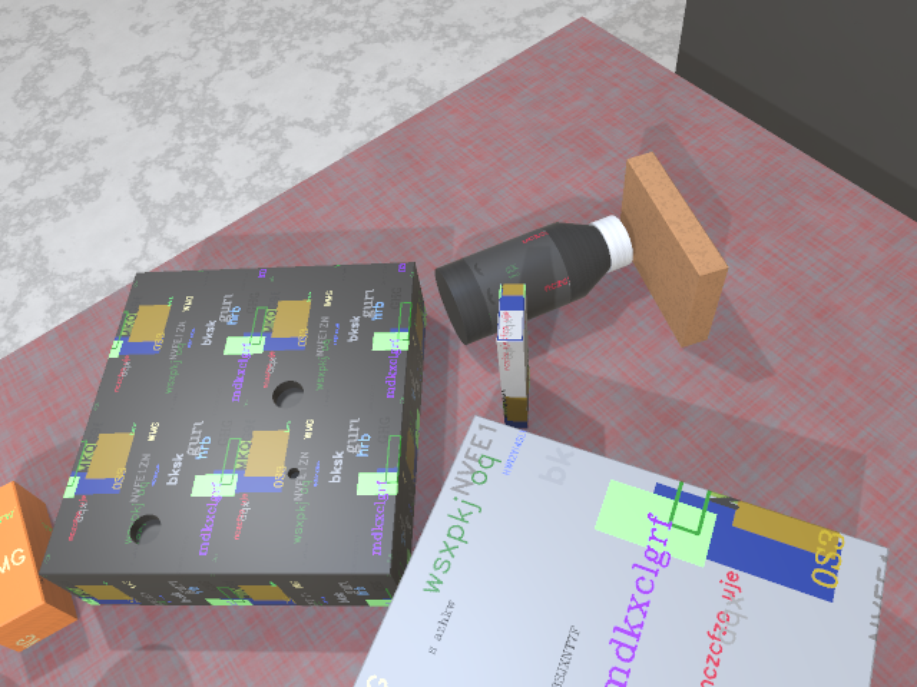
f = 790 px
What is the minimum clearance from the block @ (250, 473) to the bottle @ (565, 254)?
Approx. 1.0 centimeters
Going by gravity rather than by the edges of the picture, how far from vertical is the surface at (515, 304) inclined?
Approx. 89°
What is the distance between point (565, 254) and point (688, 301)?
Approx. 6.9 centimeters
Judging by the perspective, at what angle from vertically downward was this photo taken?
Approx. 34°
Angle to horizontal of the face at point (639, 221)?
Approx. 90°
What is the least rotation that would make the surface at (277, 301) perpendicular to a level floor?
Approx. 90°
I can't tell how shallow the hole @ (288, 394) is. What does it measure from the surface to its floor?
Approx. 0.7 centimeters
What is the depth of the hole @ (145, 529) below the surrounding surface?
Approx. 0.6 centimeters
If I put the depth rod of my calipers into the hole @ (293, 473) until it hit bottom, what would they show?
Approx. 0.5 centimeters
